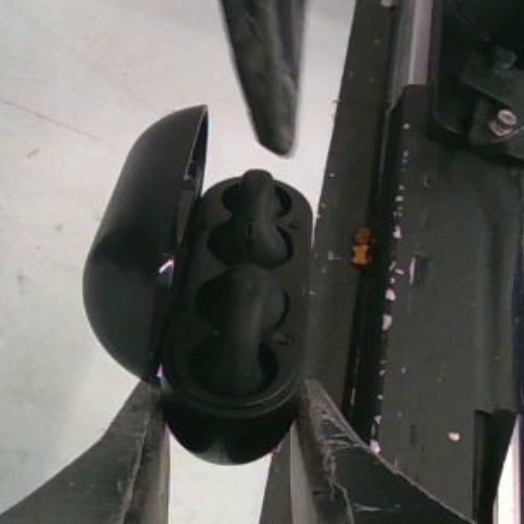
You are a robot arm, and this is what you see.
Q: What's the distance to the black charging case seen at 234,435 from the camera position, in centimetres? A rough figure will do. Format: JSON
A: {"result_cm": 12}
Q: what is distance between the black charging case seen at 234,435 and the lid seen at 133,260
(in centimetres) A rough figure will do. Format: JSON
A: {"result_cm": 3}
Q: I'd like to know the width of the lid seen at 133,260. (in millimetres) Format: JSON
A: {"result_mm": 13}
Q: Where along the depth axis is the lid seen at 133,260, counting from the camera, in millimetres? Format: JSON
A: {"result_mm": 117}
